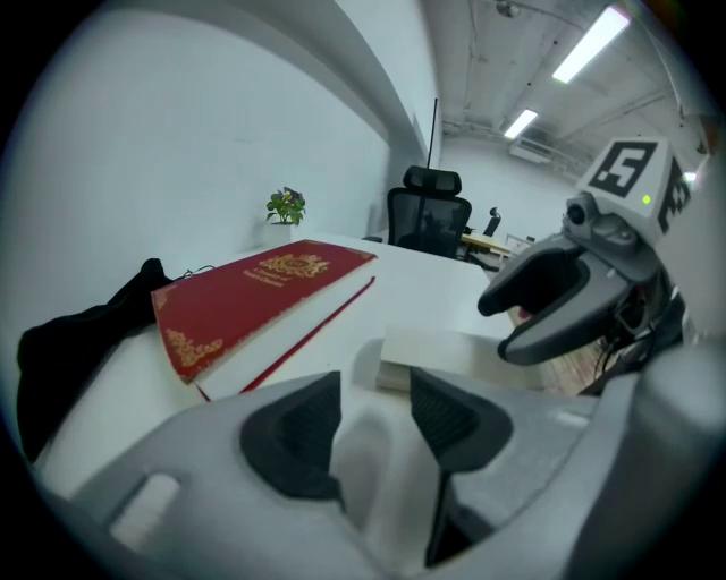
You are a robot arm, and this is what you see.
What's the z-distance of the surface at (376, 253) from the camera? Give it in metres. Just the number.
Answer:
0.442
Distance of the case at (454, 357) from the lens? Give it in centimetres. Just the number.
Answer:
11.9
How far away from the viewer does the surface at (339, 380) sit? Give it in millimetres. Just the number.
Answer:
96
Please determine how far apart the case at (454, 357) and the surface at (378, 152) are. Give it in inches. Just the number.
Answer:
45.1
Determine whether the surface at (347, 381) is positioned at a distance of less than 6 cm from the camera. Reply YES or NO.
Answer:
NO.
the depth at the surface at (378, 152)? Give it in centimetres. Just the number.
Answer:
86.4
